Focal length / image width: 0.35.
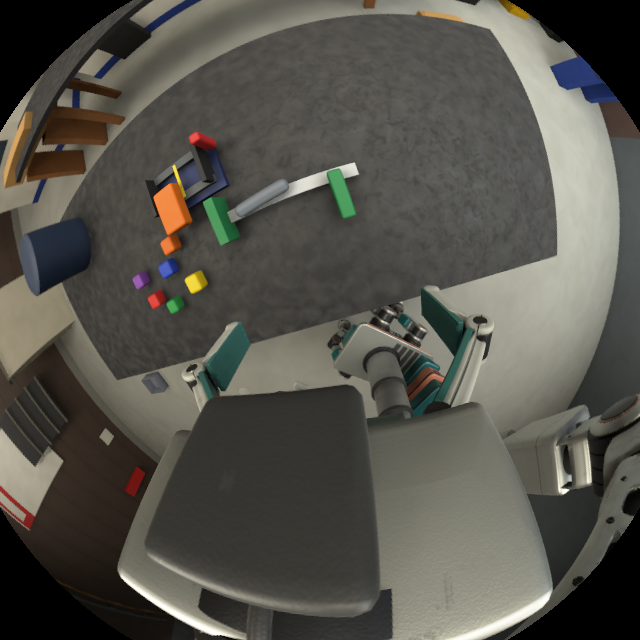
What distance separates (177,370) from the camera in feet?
6.583

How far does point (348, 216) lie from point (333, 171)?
111mm

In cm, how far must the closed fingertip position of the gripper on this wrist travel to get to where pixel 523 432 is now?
40.8

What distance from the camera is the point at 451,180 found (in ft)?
1.477

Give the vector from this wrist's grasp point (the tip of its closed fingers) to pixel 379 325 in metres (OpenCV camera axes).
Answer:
(0.282, 0.029, 0.891)

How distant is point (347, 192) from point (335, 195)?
28mm

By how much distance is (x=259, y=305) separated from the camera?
658 millimetres

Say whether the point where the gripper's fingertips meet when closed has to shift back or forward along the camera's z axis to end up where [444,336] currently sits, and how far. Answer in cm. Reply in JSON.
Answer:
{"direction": "back", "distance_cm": 4.5}

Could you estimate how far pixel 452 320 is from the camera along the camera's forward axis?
0.367 feet

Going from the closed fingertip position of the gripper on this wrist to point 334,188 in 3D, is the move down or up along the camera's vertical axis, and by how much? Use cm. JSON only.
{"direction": "up", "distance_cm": 29.1}

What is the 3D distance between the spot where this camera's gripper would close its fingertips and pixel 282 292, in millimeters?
483

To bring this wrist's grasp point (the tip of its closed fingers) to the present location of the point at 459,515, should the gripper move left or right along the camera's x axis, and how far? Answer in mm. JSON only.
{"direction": "right", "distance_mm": 17}

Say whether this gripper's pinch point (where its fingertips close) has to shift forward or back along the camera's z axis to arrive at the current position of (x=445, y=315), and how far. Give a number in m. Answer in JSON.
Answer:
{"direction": "back", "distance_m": 0.053}

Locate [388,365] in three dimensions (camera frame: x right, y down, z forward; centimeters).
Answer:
(30.6, 20.3, 95.4)

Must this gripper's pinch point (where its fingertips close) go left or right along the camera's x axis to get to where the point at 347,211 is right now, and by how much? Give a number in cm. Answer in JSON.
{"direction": "right", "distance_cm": 5.4}

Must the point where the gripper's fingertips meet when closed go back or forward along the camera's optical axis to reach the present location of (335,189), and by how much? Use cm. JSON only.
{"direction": "forward", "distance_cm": 26.7}

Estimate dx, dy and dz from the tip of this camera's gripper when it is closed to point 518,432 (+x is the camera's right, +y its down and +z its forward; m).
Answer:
(0.361, 0.211, 0.088)

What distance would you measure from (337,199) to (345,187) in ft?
0.111

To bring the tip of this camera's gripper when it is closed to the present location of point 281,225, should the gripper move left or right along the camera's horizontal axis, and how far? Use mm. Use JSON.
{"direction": "left", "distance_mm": 109}

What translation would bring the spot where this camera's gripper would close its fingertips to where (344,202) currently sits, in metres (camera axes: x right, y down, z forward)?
(0.047, -0.262, 0.280)
